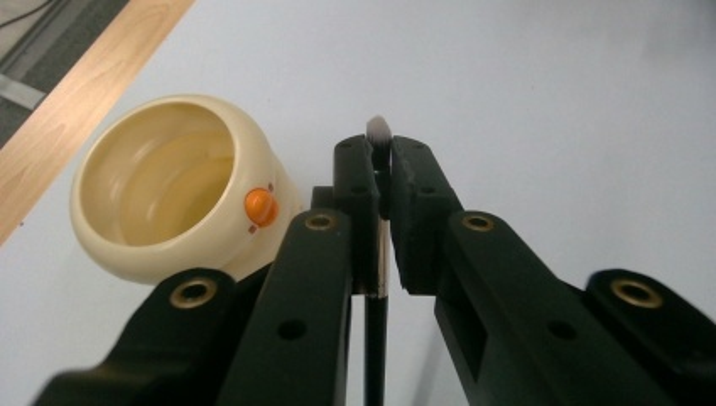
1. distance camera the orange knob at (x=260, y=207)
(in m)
0.173 metres.
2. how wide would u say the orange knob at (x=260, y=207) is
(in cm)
1.5 centimetres.
